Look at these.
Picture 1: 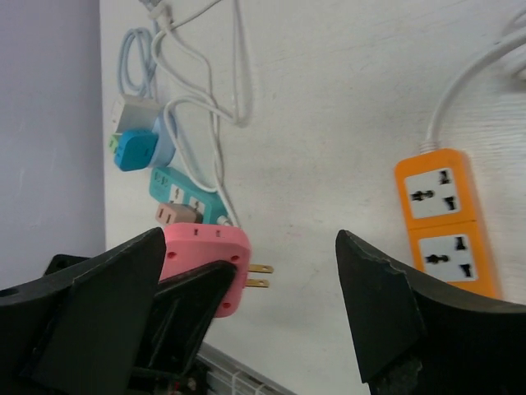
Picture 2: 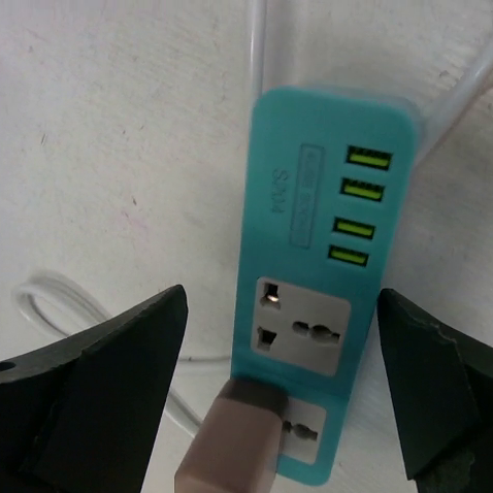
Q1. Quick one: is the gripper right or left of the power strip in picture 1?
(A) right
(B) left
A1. B

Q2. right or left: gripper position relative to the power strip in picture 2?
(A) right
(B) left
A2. B

